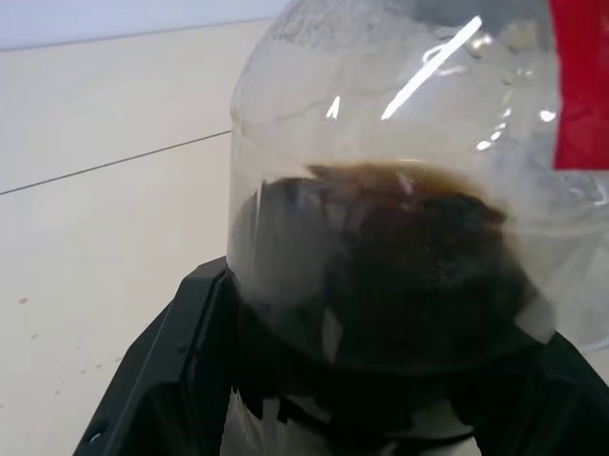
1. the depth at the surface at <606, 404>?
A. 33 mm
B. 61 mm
B
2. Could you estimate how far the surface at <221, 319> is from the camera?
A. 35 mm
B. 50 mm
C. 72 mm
C
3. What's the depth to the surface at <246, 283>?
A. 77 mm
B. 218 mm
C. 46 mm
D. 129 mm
A
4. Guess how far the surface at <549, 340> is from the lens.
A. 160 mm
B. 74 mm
B
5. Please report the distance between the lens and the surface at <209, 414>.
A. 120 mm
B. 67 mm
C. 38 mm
B
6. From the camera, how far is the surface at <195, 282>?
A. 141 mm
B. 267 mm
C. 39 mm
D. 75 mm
D
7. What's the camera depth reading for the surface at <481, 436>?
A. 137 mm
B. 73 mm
B
